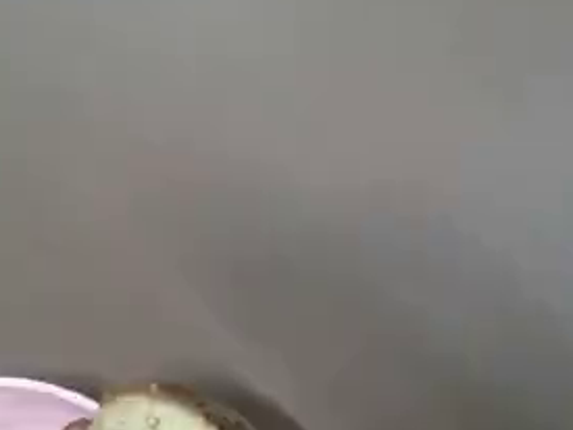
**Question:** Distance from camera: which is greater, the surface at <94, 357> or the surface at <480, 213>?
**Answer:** surface at <94, 357>

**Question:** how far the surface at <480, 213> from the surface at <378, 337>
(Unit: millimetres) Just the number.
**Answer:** 45

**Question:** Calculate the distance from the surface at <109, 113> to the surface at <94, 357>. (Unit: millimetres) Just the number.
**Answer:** 86

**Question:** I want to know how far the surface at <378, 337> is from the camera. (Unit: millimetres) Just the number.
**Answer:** 232

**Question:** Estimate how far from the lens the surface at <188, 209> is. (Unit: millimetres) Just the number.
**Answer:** 267

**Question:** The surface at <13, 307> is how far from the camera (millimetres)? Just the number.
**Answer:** 291

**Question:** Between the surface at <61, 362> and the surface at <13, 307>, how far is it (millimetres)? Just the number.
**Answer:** 30

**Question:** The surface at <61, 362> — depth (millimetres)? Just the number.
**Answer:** 278

